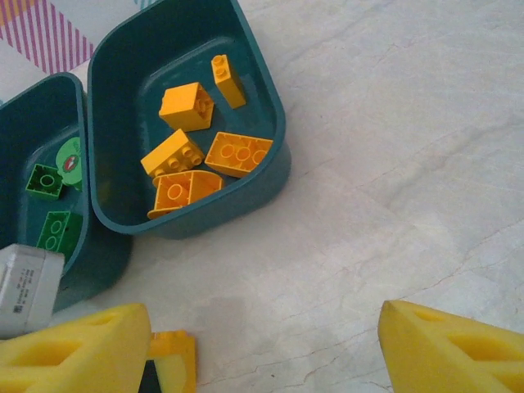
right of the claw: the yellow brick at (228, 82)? nope
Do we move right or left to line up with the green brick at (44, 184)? left
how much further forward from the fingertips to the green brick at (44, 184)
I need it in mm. 249 mm
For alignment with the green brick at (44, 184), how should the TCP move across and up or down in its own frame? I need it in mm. left by 236 mm, then down by 68 mm
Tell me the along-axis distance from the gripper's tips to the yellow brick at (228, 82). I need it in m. 0.237 m
